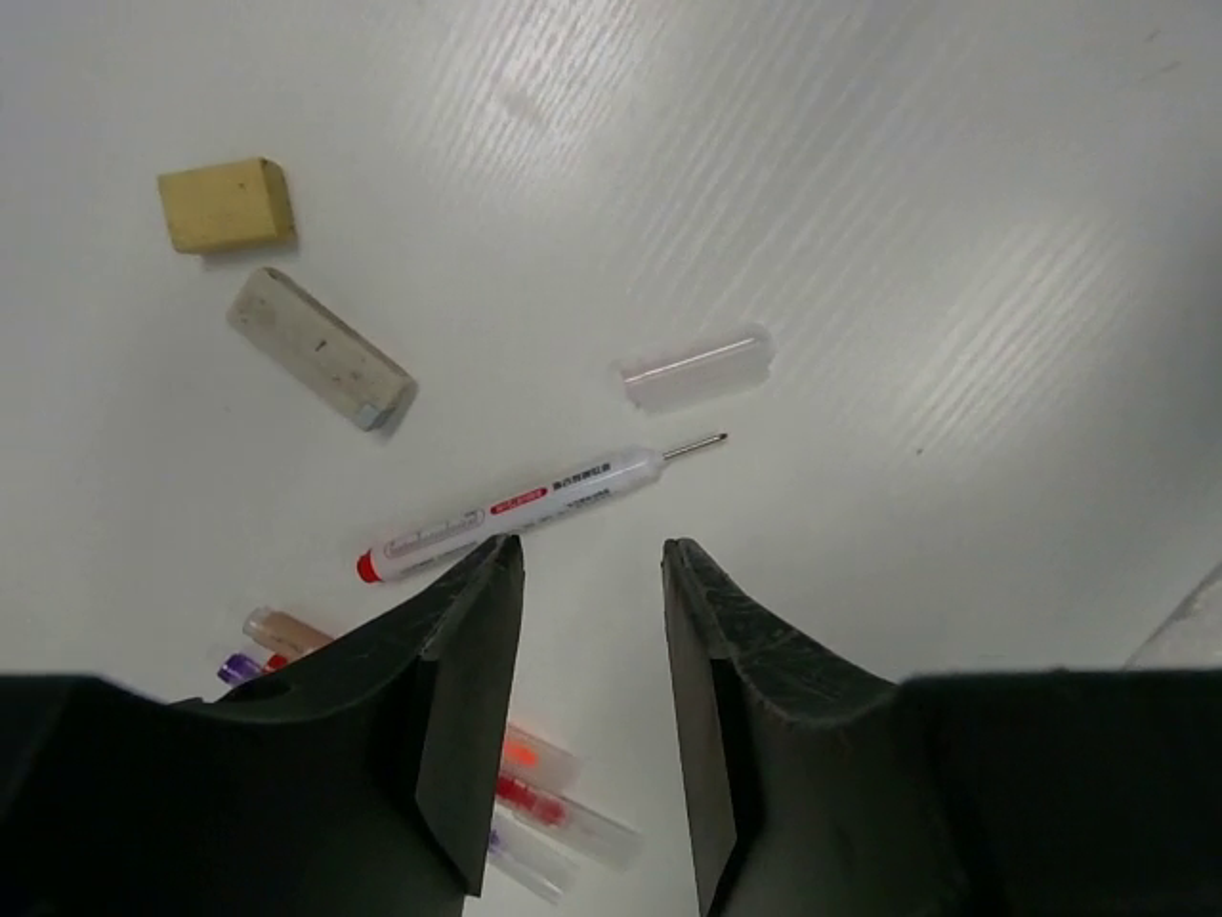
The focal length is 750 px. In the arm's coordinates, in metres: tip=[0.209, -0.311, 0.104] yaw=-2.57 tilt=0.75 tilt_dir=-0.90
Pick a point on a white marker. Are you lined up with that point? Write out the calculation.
White marker: at (621, 472)
Spot straight below the gripper: (621, 484)
Gap right in the image ≈ 0.000 m
Gap up in the image ≈ 0.004 m
Image right, in the arm's axes = (cos(yaw), sin(yaw)) = (cos(-2.57), sin(-2.57)) = (-0.841, -0.541)
Image up, in the arm's axes = (-sin(yaw), cos(yaw)) = (0.541, -0.841)
Move = gap right * image right + gap up * image up = 0.000 * (-0.841, -0.541) + 0.004 * (0.541, -0.841) = (0.002, -0.003) m
Target = tip + move = (0.209, -0.311) + (0.002, -0.003) = (0.211, -0.314) m
Distance to move = sqrt(0.002^2 + (-0.003)^2) = 0.004 m
Lined up (within 0.02 m)? 0.004 < 0.02, so yes
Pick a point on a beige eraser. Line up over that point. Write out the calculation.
Beige eraser: at (222, 209)
Spot straight below the gripper: (621, 484)
Gap right in the image ≈ -0.113 m
Gap up in the image ≈ 0.082 m
Image right, in the arm's axes = (cos(yaw), sin(yaw)) = (cos(-2.57), sin(-2.57)) = (-0.841, -0.541)
Image up, in the arm's axes = (-sin(yaw), cos(yaw)) = (0.541, -0.841)
Move = gap right * image right + gap up * image up = -0.113 * (-0.841, -0.541) + 0.082 * (0.541, -0.841) = (0.139, -0.008) m
Target = tip + move = (0.209, -0.311) + (0.139, -0.008) = (0.348, -0.319) m
Distance to move = sqrt(0.139^2 + (-0.008)^2) = 0.139 m
Lined up to begin with (within 0.02 m)? 0.139 >= 0.02, so no
